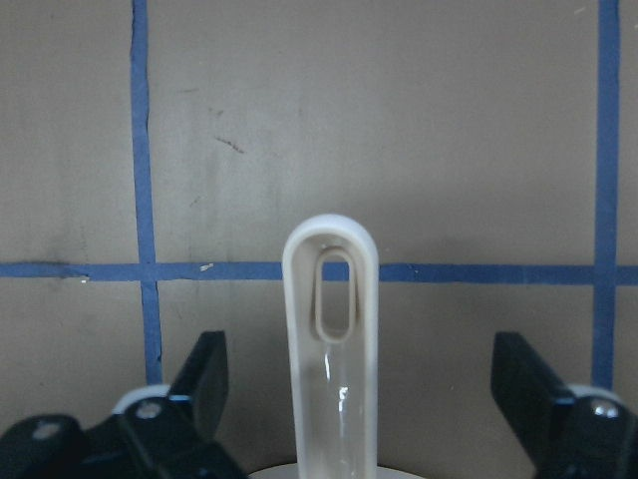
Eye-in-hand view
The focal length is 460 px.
**How much distance separates the camera from the spot at pixel (x=416, y=85)? Use millimeters. Roughly is fine. Say it as you would aloud.**
two hundred thirty-two millimetres

**Can you tell how far the spot at pixel (x=467, y=260) is from the camera? Use millimeters. Roughly is fine. Say it as you would aloud.**
two hundred thirty millimetres

**Depth check: is the spot at pixel (x=85, y=343) in front of the spot at pixel (x=492, y=52) from the camera's point of view?**
no

**what depth is the spot at pixel (x=572, y=168) at
Use millimeters. Roughly is fine. Say it as you would aloud.**
two hundred twenty-one millimetres

**Distance of the spot at pixel (x=416, y=85) relative to the spot at pixel (x=572, y=168)? Use millimeters. Roughly is fine. Say it as you would aloud.**
eighty-six millimetres

**What's the z-distance of the spot at pixel (x=240, y=382) from the camera? Use millimeters. Roughly is fine. Say it as you would aloud.**
two hundred fifty millimetres

**i need the depth for the spot at pixel (x=524, y=207)
Use millimeters. Roughly is fine. Say it as you would aloud.**
two hundred twenty-five millimetres

**Based on this photo, what's the distance between the spot at pixel (x=524, y=207) and the spot at pixel (x=467, y=260)? Use millimeters. Roughly is fine. Say it as you would aloud.**
thirty-eight millimetres

